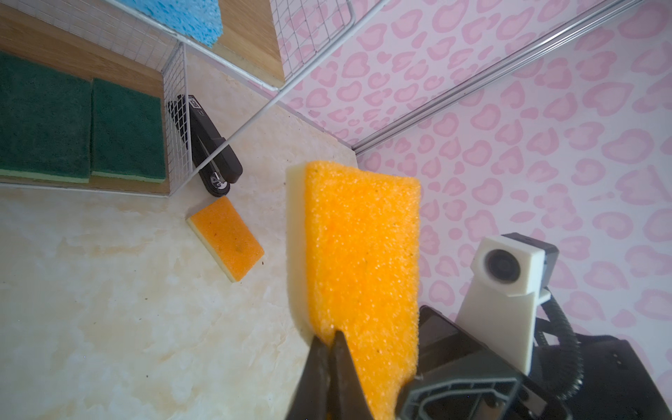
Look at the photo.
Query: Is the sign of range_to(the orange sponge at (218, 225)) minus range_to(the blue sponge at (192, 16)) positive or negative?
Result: positive
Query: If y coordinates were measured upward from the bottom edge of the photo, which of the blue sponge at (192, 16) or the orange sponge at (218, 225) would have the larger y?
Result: the blue sponge
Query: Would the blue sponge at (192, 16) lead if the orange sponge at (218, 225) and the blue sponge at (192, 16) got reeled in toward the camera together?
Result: yes
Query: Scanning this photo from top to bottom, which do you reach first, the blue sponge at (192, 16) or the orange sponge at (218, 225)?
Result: the blue sponge
